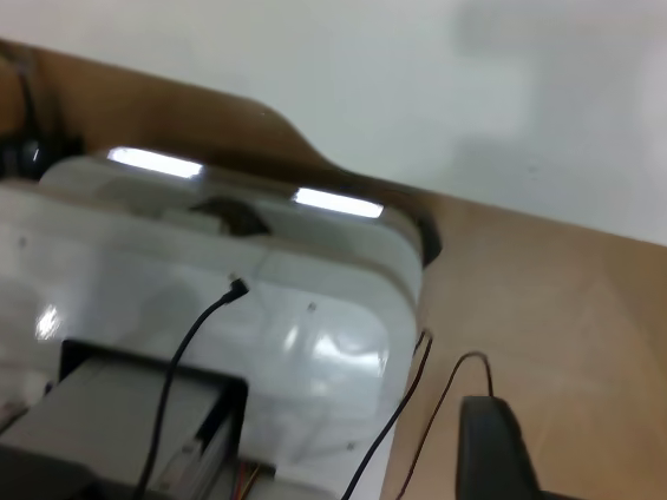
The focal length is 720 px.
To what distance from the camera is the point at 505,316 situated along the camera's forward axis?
4.163ft

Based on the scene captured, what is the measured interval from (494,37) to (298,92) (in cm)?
10.3

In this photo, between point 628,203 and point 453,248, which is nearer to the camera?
point 628,203

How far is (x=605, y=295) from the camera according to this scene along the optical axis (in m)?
1.232

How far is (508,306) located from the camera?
1262mm

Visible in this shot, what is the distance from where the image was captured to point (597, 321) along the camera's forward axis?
49.15 inches

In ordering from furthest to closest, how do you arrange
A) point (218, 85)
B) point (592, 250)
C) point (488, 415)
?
point (592, 250)
point (218, 85)
point (488, 415)

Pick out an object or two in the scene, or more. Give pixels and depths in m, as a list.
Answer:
- wooden floor (576, 317): 1.251 m
- white plastic housing (198, 304): 0.694 m

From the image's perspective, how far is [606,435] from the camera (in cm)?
131.3

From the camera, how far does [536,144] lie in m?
0.371

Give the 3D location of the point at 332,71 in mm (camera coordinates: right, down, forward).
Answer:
(-1, -93, 374)

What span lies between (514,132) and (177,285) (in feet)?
1.354

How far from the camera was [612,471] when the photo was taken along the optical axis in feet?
4.369

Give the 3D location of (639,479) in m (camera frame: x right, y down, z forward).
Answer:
(0.561, 0.422, 1.329)

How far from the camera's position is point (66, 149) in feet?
4.130

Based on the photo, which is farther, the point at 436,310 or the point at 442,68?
the point at 436,310

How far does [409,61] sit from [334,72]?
0.127ft

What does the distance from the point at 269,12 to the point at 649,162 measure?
20.7cm
